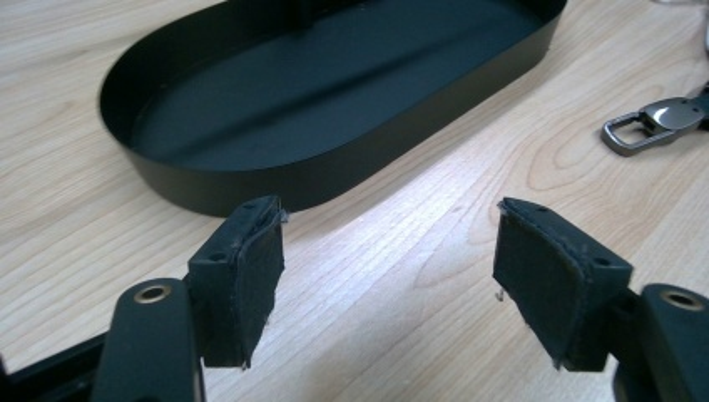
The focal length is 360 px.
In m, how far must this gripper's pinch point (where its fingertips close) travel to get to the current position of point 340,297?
0.040

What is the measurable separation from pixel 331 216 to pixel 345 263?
24 mm

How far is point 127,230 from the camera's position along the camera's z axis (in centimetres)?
15.9

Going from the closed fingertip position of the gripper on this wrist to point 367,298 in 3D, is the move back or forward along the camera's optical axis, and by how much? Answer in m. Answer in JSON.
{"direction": "forward", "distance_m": 0.023}

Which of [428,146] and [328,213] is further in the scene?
[428,146]

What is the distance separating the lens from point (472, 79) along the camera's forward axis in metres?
0.185

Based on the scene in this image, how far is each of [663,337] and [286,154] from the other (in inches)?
6.28

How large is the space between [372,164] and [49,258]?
0.143 metres

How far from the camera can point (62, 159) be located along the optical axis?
0.187m

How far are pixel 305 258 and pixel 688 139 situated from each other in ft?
0.666

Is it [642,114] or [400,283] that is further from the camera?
[642,114]

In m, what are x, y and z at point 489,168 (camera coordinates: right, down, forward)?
(0.065, -0.016, 0.176)

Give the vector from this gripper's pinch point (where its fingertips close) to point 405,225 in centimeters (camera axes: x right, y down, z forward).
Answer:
(1.2, 0.3, 4.4)

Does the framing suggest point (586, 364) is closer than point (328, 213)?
Yes

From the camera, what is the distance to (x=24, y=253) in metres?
0.153

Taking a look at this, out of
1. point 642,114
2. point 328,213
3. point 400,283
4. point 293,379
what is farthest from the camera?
point 642,114

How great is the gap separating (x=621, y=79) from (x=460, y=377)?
8.26 inches

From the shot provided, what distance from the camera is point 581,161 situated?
17.8cm

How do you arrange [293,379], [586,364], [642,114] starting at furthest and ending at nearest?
[642,114] → [293,379] → [586,364]

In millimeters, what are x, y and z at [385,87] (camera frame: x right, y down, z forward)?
(18, -68, 218)

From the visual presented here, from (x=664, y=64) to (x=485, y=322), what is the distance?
22.1 centimetres

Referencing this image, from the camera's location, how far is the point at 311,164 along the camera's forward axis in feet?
0.477

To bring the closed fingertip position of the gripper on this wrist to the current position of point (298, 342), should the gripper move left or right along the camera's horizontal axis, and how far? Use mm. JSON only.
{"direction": "left", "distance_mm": 29}

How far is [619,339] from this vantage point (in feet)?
0.212

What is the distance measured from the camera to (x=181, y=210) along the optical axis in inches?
6.51

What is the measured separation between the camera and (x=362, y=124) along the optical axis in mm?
197

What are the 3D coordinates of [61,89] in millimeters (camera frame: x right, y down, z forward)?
(-185, -70, 227)
